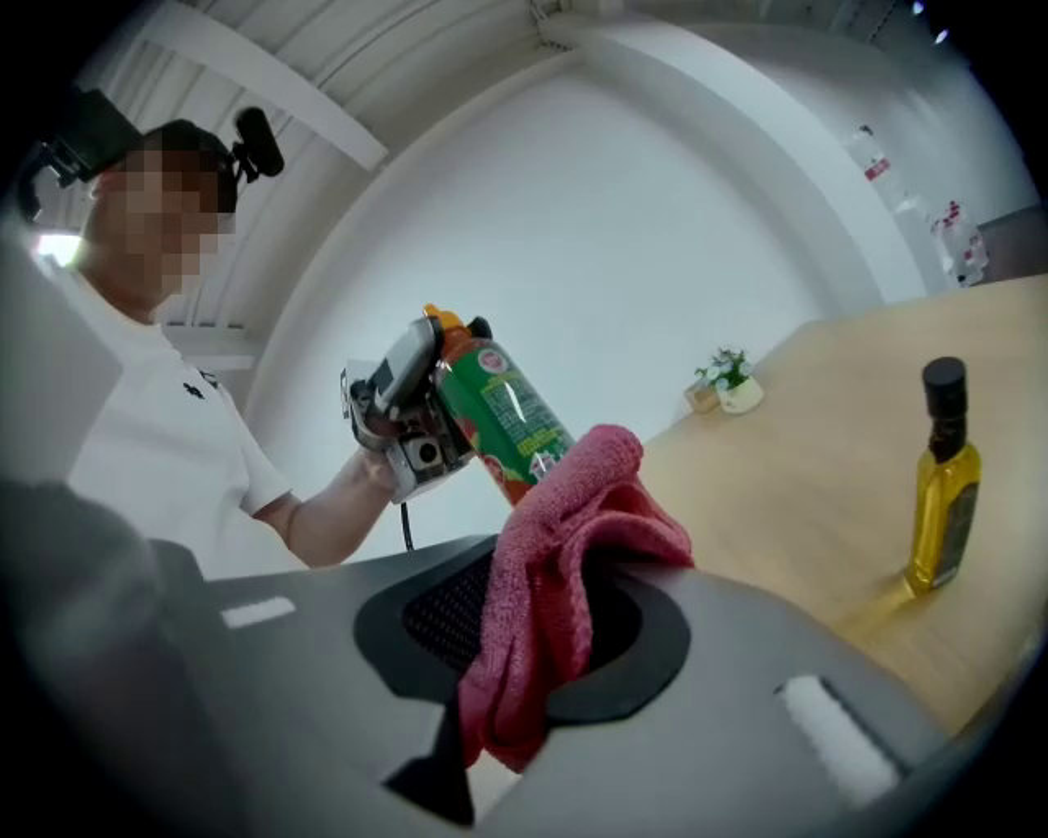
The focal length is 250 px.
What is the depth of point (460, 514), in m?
1.108
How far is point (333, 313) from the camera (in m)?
1.170
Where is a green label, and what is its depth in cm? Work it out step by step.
Position in the image: (518, 437)
Edges: (470, 443), (537, 395)
Apparent span = √((537 − 470)² + (443 − 395)²) = 82 px
Actual span ≈ 4.5 cm
Depth = focal length × actual span ÷ apparent span = 250 × 4.5 ÷ 82 = 13.7 cm
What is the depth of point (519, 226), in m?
0.880
